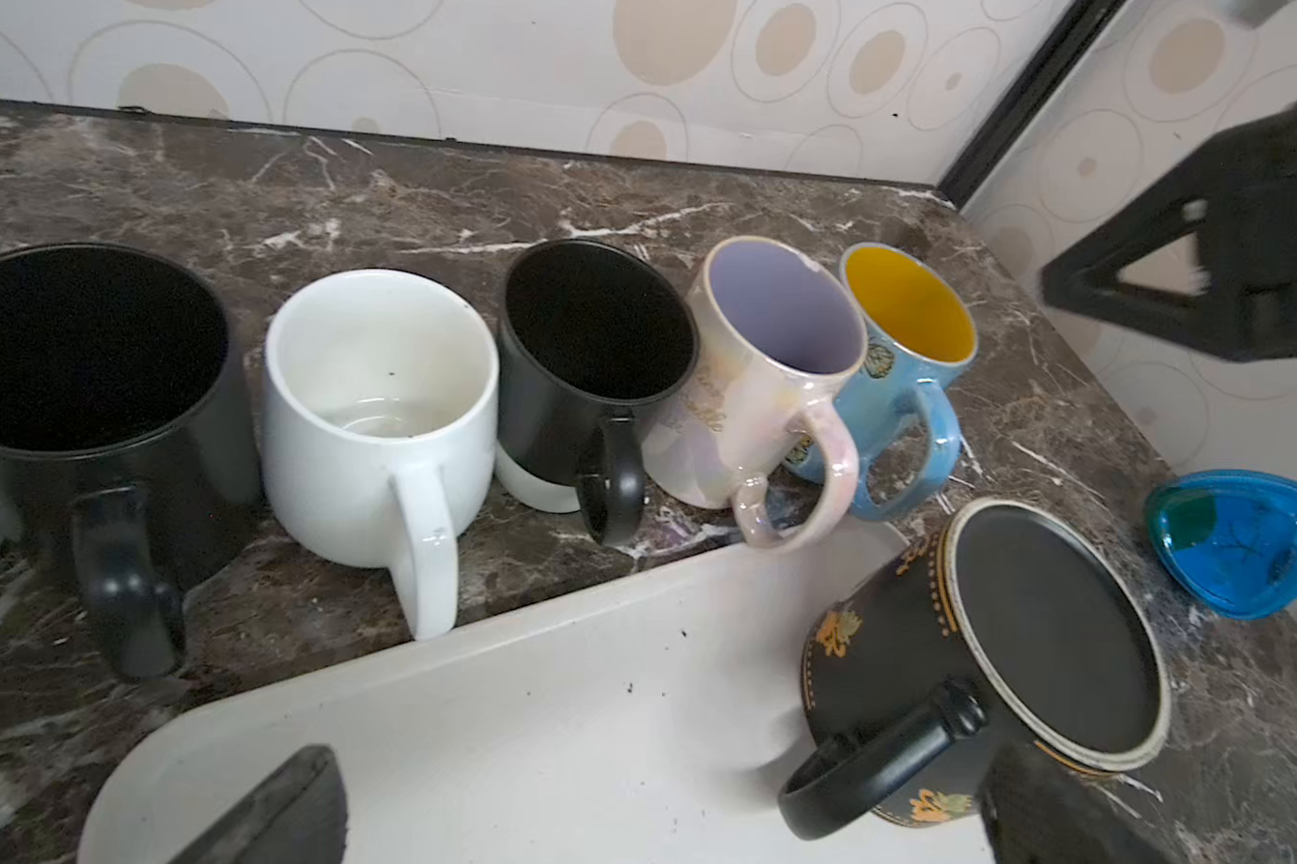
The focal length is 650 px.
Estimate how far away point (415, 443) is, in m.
0.23
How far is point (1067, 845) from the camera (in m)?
0.08
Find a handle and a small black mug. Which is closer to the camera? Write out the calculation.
Handle: pixel (132, 596), depth: about 18.5 cm
Small black mug: pixel (596, 334), depth: about 33.1 cm
Depths: 18.5 < 33.1
Answer: handle
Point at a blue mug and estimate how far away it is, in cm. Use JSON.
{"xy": [919, 327], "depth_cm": 38.8}
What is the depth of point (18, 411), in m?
0.23
